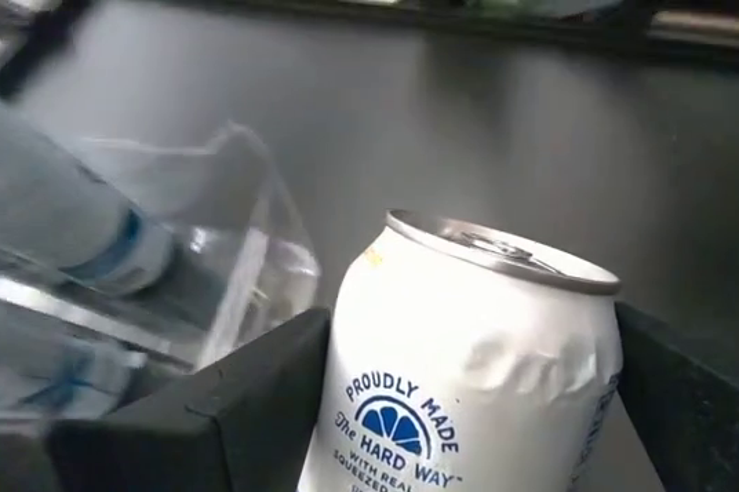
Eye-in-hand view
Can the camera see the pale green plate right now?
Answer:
No
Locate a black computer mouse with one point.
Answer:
I'd need a view that shows the black computer mouse, and this one doesn't.
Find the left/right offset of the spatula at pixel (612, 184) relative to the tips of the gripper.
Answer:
I can't tell, because I don't see any spatula.
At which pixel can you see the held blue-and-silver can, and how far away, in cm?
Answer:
(466, 379), 7.7 centimeters
